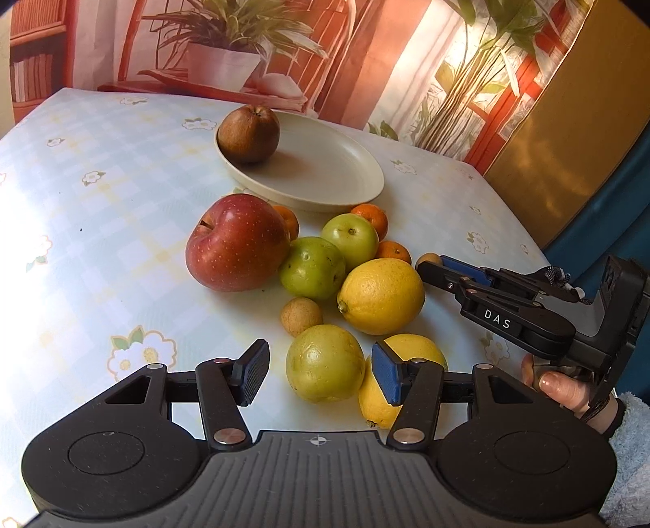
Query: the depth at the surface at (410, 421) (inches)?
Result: 2.6 inches or so.
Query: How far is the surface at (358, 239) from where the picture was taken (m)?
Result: 0.230 meters, roughly.
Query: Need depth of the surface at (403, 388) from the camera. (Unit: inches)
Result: Somewhere near 3.9 inches.
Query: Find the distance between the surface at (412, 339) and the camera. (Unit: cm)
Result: It's about 17.1 centimeters away.
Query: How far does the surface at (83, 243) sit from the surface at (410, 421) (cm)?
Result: I get 24.5 centimeters.
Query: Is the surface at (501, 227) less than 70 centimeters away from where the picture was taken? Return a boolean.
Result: True
